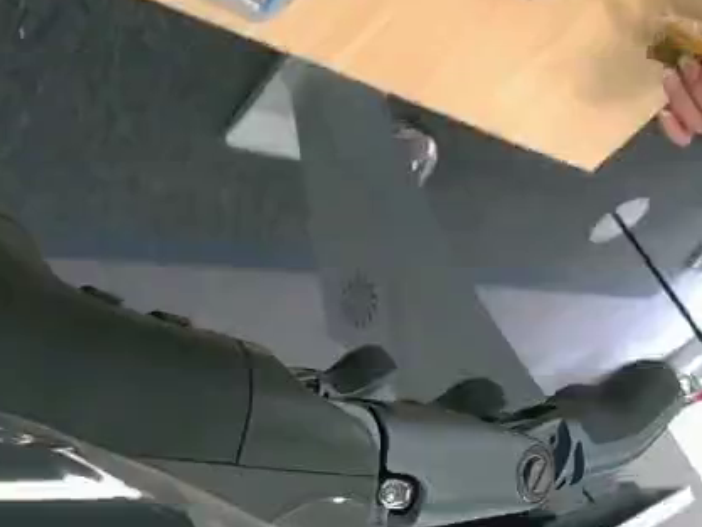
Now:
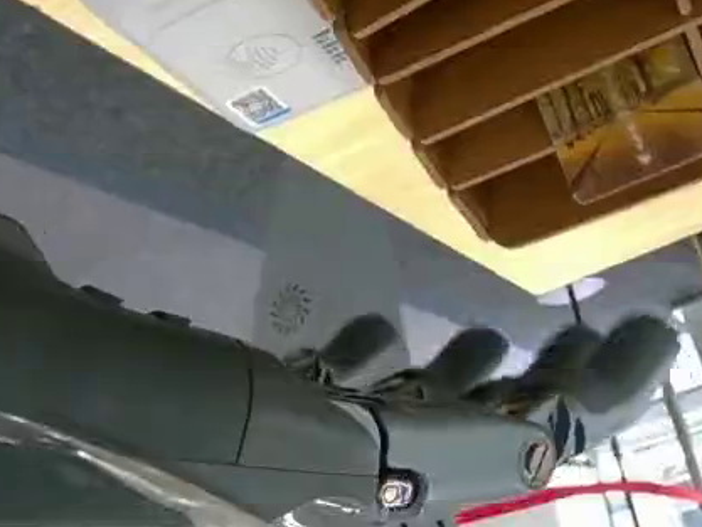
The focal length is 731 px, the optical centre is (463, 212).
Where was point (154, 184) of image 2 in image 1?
[190, 242]
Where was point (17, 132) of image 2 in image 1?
[47, 231]
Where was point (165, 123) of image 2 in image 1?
[181, 177]
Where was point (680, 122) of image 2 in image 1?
out of view
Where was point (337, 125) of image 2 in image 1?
out of view
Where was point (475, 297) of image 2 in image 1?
[529, 257]
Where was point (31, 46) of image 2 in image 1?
[31, 141]
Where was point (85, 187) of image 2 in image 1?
[127, 266]
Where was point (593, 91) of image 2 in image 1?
out of view
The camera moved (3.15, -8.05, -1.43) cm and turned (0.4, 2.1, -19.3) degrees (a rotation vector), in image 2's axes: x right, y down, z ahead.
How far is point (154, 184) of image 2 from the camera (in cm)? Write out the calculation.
Match in image 1: (190, 242)
Lens distortion: small
With the camera's turn undone = (190, 242) rotated by (-0.4, -2.1, 19.3) degrees = (164, 150)
Disparity in y = 150 - 184 = -34 px
Pixels from centre = 150 - 212 = -62 px
Depth = (focal length * move down - pixels from centre * move ahead) / disparity = (731 * (-8.05) - (-62) * (-1.43)) / (-34) = (-5884.55 - 88.66) / (-34) = -5973.21 / (-34) = 175.7 cm
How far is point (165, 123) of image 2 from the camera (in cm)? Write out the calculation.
Match in image 1: (181, 177)
Lens distortion: small
With the camera's turn undone = (181, 177) rotated by (-0.4, -2.1, 19.3) degrees = (178, 85)
Disparity in y = 85 - 123 = -38 px
Pixels from centre = 85 - 212 = -127 px
Depth = (focal length * move down - pixels from centre * move ahead) / disparity = (731 * (-8.05) - (-127) * (-1.43)) / (-38) = (-5884.55 - 181.61) / (-38) = -6066.16 / (-38) = 159.6 cm
